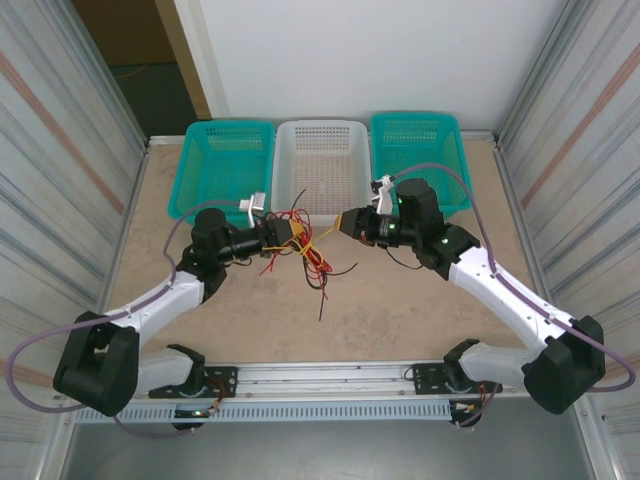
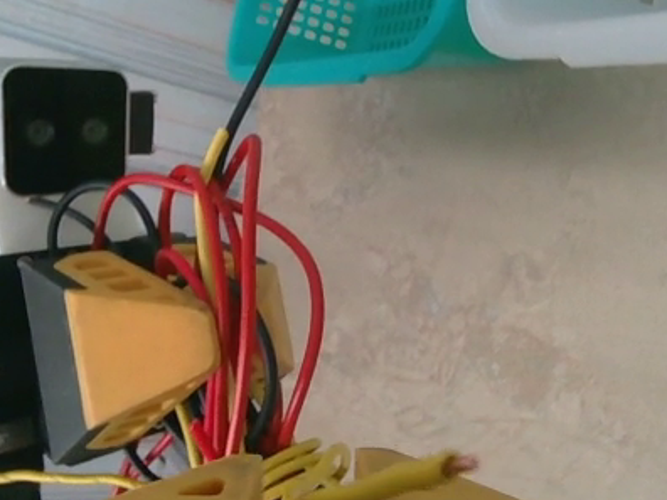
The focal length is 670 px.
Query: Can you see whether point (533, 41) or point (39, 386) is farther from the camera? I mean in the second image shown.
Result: Point (533, 41).
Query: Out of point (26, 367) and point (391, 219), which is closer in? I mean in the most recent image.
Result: Point (26, 367) is in front.
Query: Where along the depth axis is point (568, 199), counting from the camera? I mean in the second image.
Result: I'd estimate 36.7 centimetres.
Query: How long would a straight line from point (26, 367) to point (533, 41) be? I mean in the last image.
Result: Somewhere around 22.1 centimetres.
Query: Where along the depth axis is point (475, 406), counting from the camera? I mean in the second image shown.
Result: Roughly 40.0 centimetres from the viewpoint.
